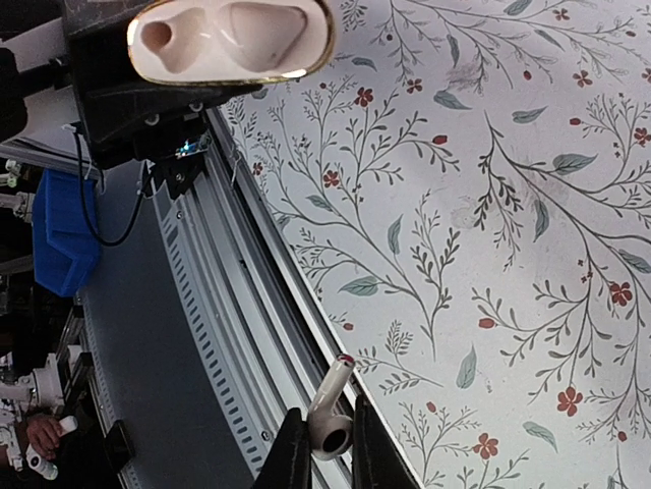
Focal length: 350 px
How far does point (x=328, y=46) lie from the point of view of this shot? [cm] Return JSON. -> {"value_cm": 6.5}
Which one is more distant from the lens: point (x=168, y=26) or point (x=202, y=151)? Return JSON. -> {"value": "point (x=202, y=151)"}
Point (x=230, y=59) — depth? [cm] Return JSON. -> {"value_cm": 6.4}
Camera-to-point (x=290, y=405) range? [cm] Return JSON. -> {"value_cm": 28.1}
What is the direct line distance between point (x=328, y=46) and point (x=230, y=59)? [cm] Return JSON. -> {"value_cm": 2.1}
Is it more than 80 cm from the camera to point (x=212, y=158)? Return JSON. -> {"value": false}
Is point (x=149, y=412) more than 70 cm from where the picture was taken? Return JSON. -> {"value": false}
